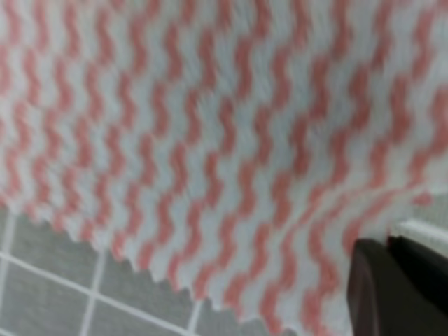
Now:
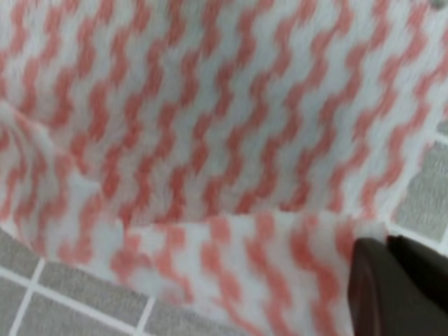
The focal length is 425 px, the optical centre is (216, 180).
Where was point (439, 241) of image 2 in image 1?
out of view
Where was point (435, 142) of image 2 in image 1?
out of view
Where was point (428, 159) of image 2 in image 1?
out of view
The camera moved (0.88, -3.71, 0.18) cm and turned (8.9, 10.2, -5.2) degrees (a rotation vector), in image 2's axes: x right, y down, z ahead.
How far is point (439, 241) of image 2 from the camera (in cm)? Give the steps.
Same point in image 1: out of view, so can't triangulate
Depth ≈ 17.6 cm
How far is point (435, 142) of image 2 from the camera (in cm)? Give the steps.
Same point in image 1: out of view, so can't triangulate
Depth ≈ 17.7 cm
